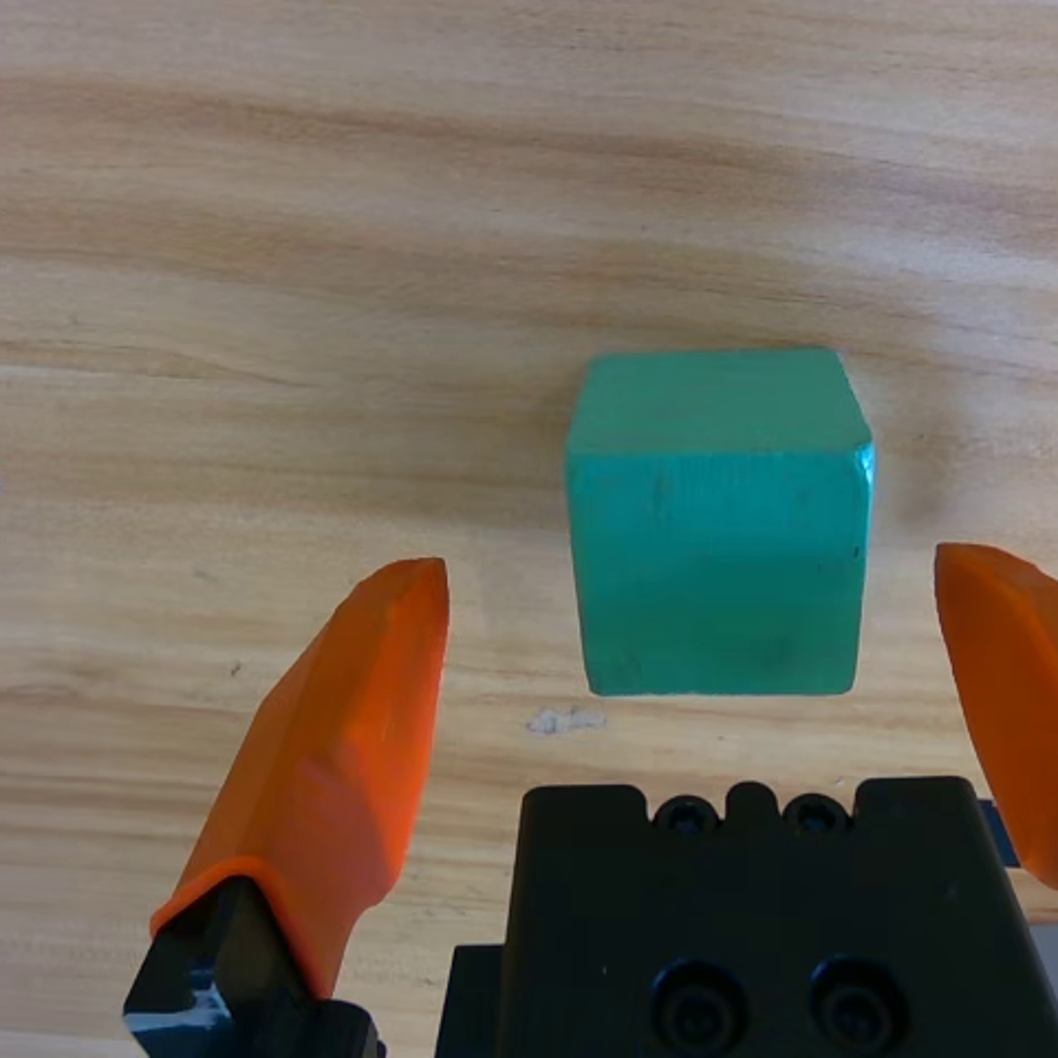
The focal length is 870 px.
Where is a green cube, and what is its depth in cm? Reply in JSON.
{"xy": [721, 468], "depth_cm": 11.2}
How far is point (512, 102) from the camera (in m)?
0.128
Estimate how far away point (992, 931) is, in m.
0.065
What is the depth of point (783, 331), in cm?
14.3
